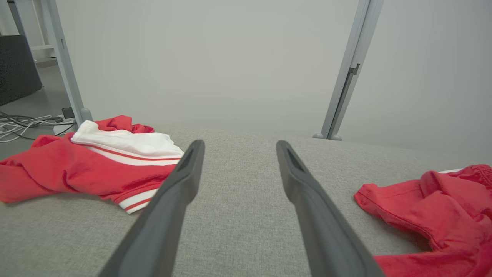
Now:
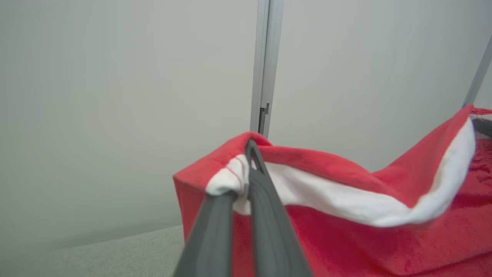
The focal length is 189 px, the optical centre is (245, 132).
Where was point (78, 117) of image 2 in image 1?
[210, 54]
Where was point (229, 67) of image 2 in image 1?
[327, 25]
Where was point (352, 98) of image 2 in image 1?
[451, 70]
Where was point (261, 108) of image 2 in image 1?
[350, 68]
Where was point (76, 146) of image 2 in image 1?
[204, 76]
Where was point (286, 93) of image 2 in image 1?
[376, 54]
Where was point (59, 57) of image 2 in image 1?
[207, 9]
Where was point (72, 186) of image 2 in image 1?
[195, 105]
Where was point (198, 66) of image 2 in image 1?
[301, 22]
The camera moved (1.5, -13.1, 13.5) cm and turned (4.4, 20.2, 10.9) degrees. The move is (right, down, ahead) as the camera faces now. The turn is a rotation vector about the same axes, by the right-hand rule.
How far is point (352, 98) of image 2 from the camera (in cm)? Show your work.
Same point in image 1: (451, 70)
Lens distortion: too large to triangulate
Depth ≈ 63.4 cm
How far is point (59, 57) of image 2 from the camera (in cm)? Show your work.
Same point in image 1: (207, 9)
Lens distortion: too large to triangulate
Depth ≈ 36.9 cm
